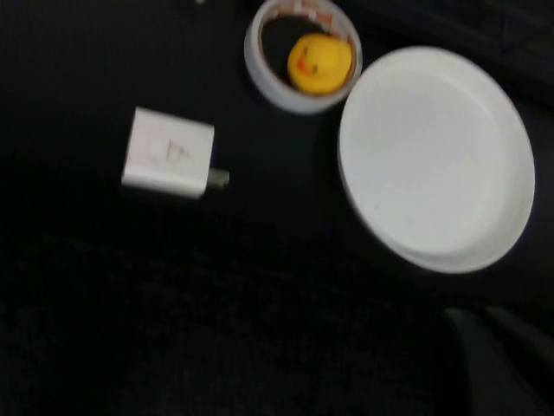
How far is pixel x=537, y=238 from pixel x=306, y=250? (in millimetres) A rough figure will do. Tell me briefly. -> The distance from pixel x=537, y=238 to pixel x=306, y=250 is 232 mm.
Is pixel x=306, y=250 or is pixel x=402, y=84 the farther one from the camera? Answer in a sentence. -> Given pixel x=306, y=250 and pixel x=402, y=84, the farther one from the lens is pixel x=402, y=84.
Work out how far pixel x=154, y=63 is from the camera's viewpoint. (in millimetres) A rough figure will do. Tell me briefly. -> Judging by eye, pixel x=154, y=63 is 387 mm from the camera.
